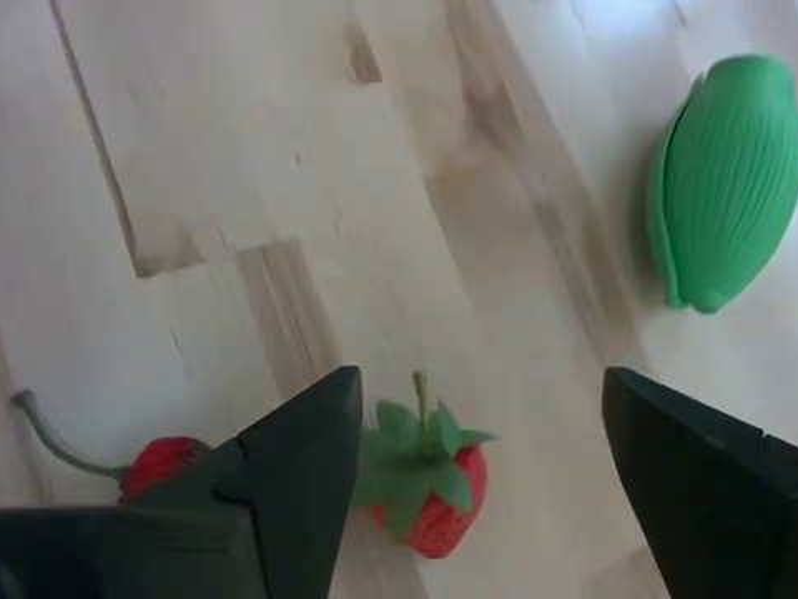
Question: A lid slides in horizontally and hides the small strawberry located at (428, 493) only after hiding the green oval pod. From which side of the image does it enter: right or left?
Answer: Right

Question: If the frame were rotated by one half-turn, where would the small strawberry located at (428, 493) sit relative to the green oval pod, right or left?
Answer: Right

